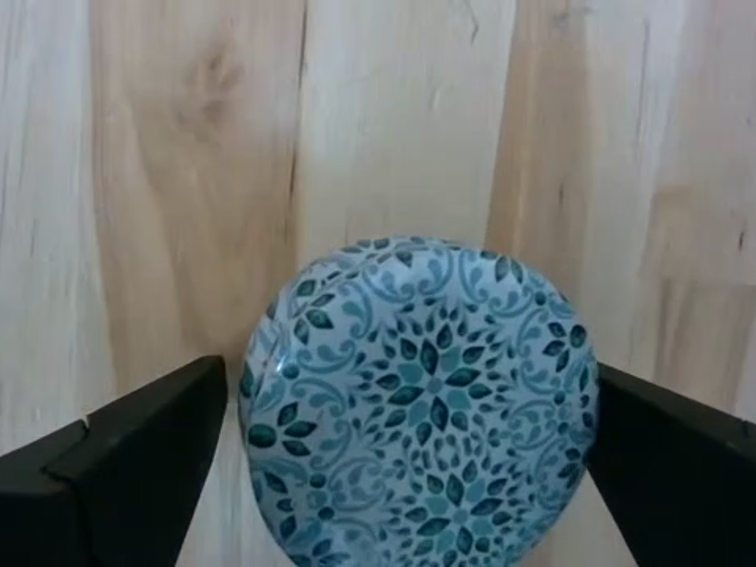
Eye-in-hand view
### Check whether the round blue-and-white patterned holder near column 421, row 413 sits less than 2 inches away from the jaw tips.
yes

